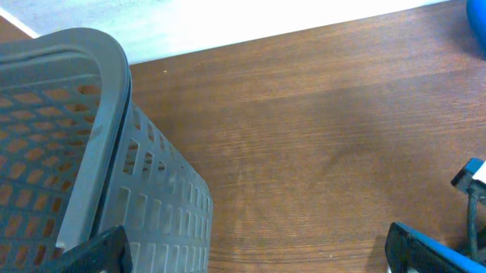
Does the TCP fall short of the grey basket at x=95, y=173 after 0.02 m along its heading?
yes
Is the gripper lined up with the grey basket to within 0.04 m?
no
